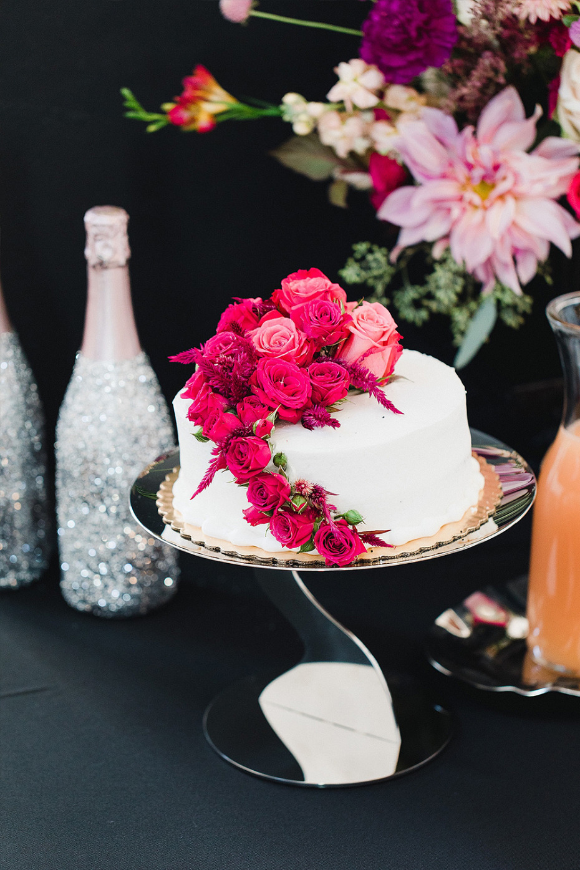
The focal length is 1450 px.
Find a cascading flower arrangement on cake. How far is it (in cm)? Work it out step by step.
Position in the image: (289, 389)
Edges: (282, 543), (297, 271)
Size in pixels = √((297 − 282)² + (543 − 271)²) = 272 px
True size ≈ 16.7 cm
Distance = focal length × true size / size in pixels = 1450 × 16.7 / 272 = 89.0 cm
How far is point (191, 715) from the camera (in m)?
1.052
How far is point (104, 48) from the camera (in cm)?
117.7
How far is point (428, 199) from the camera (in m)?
1.044
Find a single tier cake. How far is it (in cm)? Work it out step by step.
Position in the image: (355, 462)
Edges: (173, 499), (468, 438)
Size in pixels = √((468 − 173)² + (499 − 438)²) = 301 px
True size ≈ 19.1 cm
Distance = focal length × true size / size in pixels = 1450 × 19.1 / 301 = 92.0 cm
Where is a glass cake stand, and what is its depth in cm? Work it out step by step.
Position in the image: (332, 667)
Edges: (259, 774), (471, 433)
Size in pixels = √((471 − 259)² + (774 − 433)²) = 402 px
True size ≈ 28.5 cm
Distance = focal length × true size / size in pixels = 1450 × 28.5 / 402 = 102.8 cm
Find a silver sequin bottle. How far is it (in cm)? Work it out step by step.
Position in the image: (111, 443)
Edges: (108, 206), (111, 613)
Size in pixels = √((111 − 108)² + (613 − 206)²) = 407 px
True size ≈ 31.8 cm
Distance = focal length × true size / size in pixels = 1450 × 31.8 / 407 = 113.3 cm
